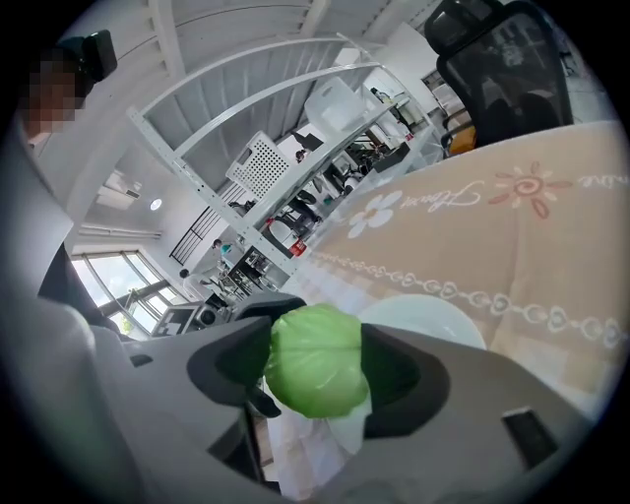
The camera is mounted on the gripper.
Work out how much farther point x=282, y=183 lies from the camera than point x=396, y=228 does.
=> 300 millimetres
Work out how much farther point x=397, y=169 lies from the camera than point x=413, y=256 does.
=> 637 millimetres
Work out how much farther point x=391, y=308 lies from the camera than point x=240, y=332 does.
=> 86 millimetres
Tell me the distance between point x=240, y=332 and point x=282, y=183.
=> 584 millimetres
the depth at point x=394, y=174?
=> 785 millimetres
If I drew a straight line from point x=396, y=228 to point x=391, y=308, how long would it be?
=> 160 millimetres
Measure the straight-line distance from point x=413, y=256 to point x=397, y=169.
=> 909 millimetres
